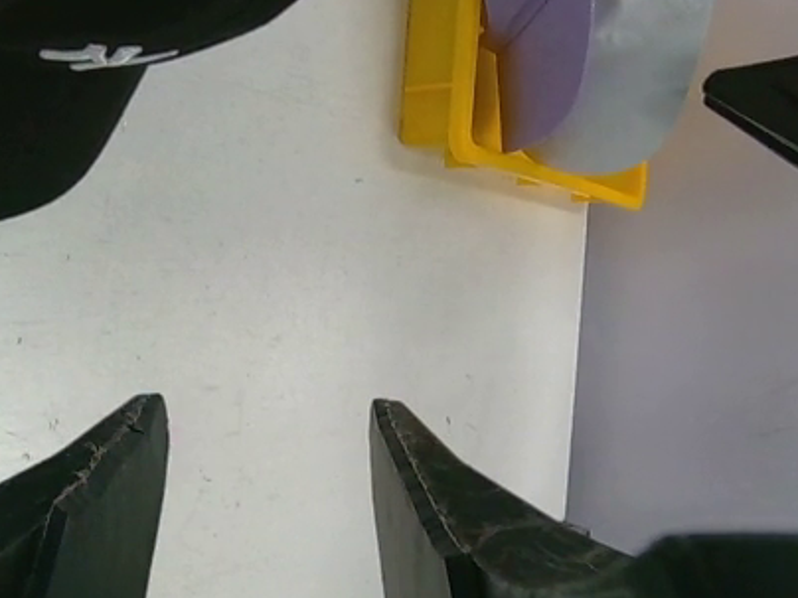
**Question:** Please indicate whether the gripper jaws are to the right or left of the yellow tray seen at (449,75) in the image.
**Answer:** Left.

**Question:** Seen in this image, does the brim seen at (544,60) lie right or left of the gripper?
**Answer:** Right.

